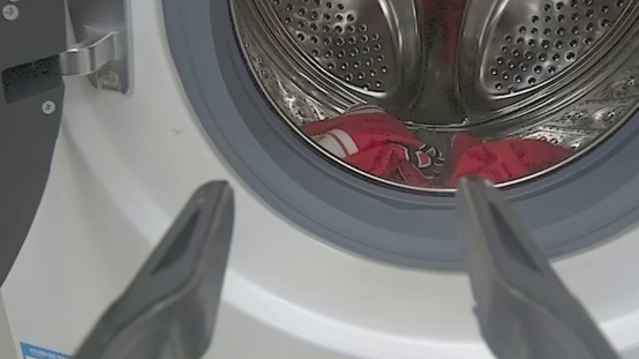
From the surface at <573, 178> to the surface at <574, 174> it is 0.4 cm.
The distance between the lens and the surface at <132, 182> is 41.2 cm.
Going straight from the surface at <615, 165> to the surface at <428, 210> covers 13.8 cm.
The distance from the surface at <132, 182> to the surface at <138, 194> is 1.0 cm.
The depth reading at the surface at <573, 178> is 39.5 cm.
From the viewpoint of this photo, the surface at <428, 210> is 44.0 cm away.
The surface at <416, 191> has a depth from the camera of 47.2 cm.
